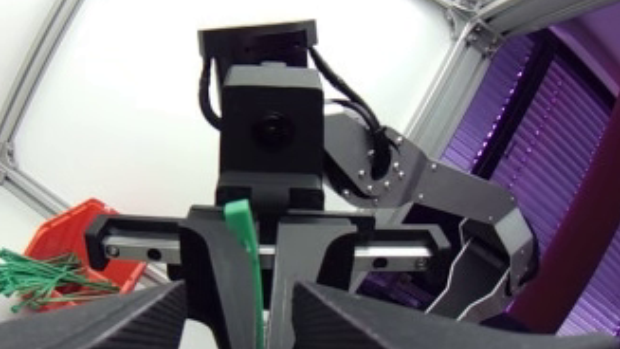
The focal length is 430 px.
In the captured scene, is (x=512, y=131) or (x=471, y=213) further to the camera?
(x=512, y=131)

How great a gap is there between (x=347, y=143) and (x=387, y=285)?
1.718 meters

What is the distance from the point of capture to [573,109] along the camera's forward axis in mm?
2571

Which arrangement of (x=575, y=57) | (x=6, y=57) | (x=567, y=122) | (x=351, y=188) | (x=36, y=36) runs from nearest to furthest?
(x=351, y=188) → (x=6, y=57) → (x=36, y=36) → (x=575, y=57) → (x=567, y=122)

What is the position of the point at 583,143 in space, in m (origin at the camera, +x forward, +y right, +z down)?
(2.608, 1.955, -0.215)

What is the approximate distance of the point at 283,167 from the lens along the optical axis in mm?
191

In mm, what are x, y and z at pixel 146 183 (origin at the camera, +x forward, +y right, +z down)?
(776, -308, 16)

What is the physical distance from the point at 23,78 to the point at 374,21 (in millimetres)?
700

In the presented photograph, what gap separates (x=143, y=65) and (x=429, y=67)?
544 mm

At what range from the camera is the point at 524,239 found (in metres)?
0.377

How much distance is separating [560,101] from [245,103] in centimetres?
299.2

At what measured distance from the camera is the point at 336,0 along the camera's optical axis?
0.761m

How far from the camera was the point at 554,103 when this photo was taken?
255.4 cm

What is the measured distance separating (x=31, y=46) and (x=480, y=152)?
241.4cm

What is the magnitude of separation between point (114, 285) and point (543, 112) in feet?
9.024

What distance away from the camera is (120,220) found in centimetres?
18.1

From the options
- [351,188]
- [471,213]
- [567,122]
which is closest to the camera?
[351,188]

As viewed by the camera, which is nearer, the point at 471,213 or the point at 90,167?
the point at 471,213

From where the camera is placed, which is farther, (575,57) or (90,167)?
(575,57)

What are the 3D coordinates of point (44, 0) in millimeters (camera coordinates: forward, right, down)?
(664, -497, -341)

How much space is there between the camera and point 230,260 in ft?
0.483

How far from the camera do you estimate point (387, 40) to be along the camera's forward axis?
2.550ft

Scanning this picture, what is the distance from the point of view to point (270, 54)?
0.225 m
